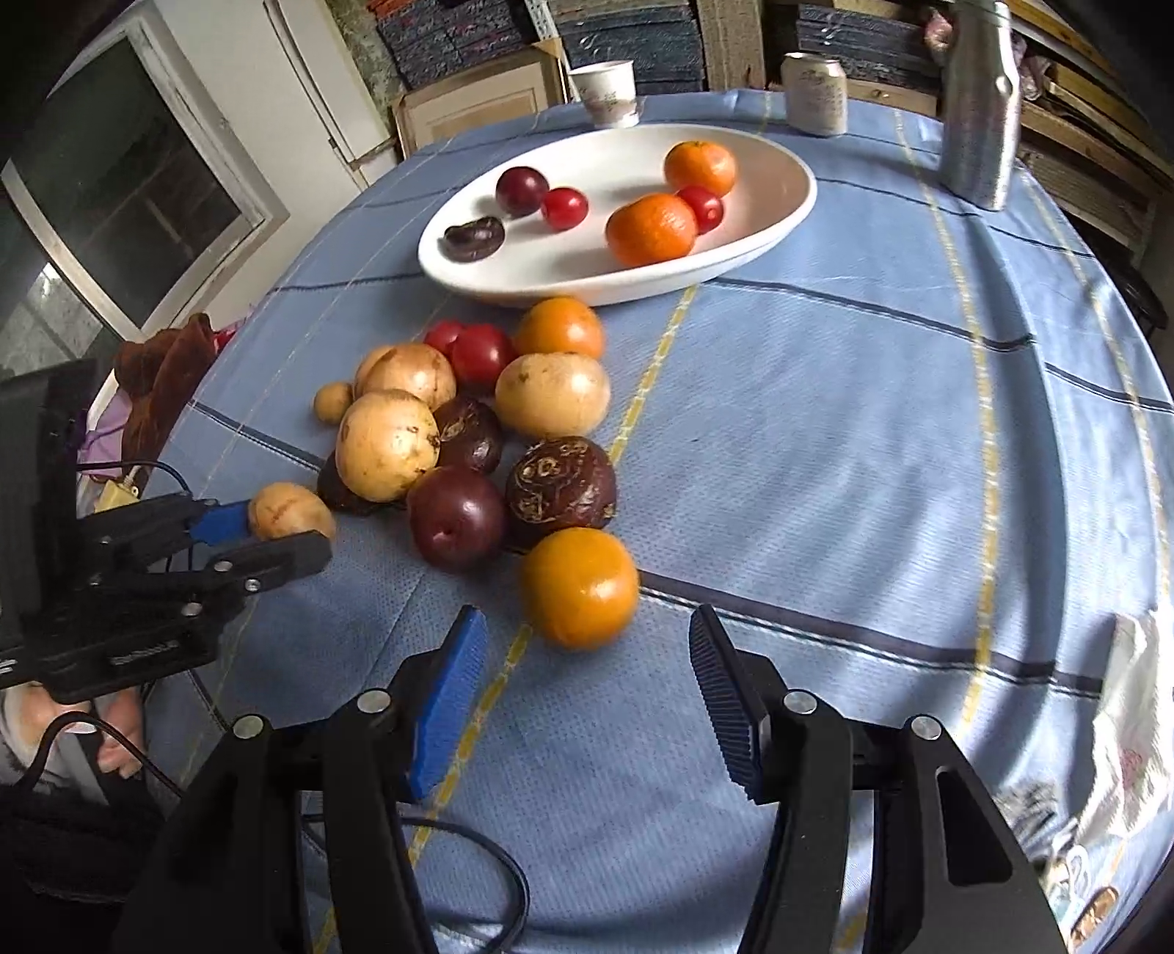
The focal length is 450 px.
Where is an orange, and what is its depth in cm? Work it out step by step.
Pixel: (580, 581)
Opposite edges: (580, 528), (580, 649)
Span in the image = 649 - 528 = 121 px
Actual span: about 3.6 cm
Depth = focal length * actual span / span in the image = 450 * 3.6 / 121 = 13.4 cm
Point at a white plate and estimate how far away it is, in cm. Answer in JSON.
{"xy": [613, 166], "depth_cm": 29.3}
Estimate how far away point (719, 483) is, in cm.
16.2
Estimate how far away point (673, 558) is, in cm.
15.4
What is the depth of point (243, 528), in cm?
17.0
